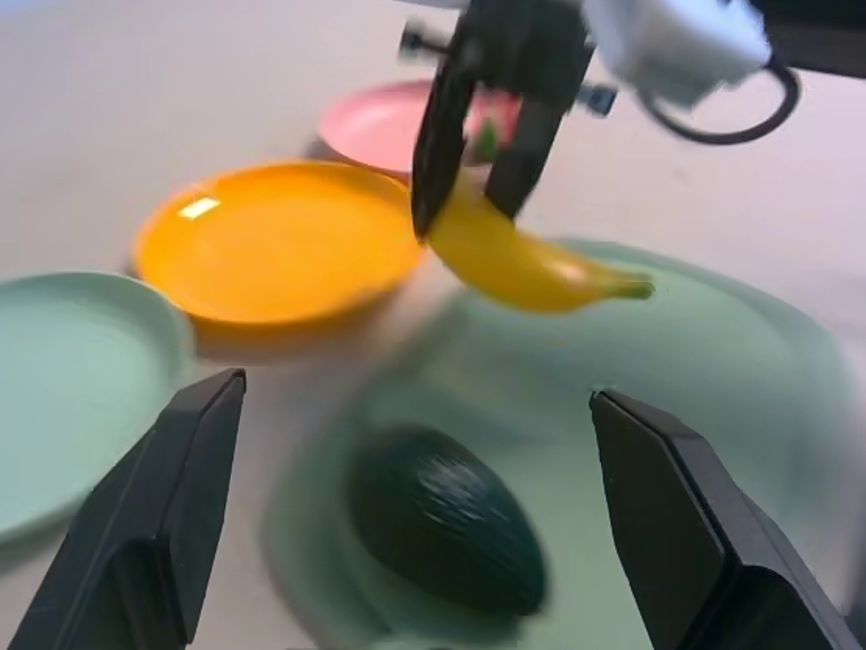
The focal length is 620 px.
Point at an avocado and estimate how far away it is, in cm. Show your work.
Position in the image: (435, 515)
Edge pixels: (353, 459), (546, 587)
Size in pixels = sqrt((546 - 353)**2 + (587 - 459)**2) = 232 px
True size ~ 8.4 cm
Depth = focal length * true size / size in pixels = 620 * 8.4 / 232 = 22.4 cm
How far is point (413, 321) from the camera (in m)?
0.37
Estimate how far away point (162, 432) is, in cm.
9.7
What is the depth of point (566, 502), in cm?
27.9
